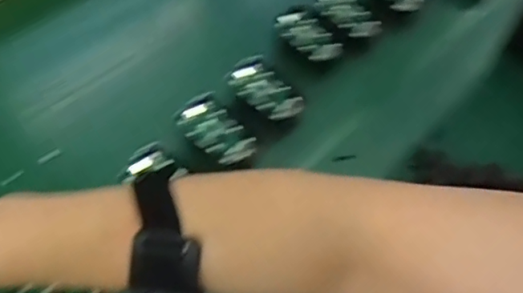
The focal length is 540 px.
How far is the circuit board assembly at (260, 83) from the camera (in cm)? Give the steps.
Edges: (238, 61), (293, 117)
Actual span ≈ 7.5 cm
Span in pixels = √((293 − 238)² + (117 − 61)²) = 78 px
Distance from the camera = focal length × actual span ÷ span in pixels = 540 × 7.5 ÷ 78 = 51.9 cm
